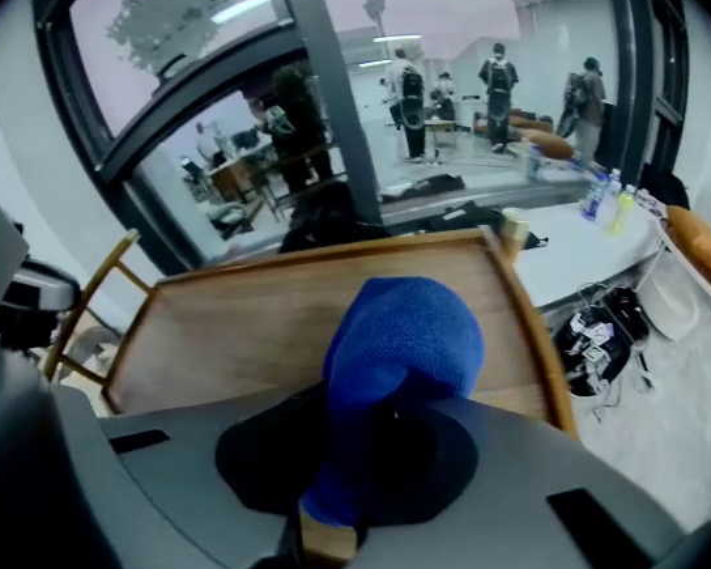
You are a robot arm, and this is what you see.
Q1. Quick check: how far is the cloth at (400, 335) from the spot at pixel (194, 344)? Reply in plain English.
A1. My estimate is 279mm.

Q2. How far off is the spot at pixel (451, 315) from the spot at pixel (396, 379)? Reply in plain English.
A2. I get 37mm.

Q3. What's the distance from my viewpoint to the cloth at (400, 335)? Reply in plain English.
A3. About 78mm.

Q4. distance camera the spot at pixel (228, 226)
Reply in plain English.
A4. I'd estimate 1257mm.

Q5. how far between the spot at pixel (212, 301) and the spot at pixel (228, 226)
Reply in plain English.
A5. Roughly 1308mm in a straight line.

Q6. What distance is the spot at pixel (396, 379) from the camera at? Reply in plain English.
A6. Estimated at 77mm.

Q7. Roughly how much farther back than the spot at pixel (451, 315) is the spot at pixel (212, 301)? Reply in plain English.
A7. 173mm behind.

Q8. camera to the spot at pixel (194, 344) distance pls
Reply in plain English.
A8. That's 215mm.

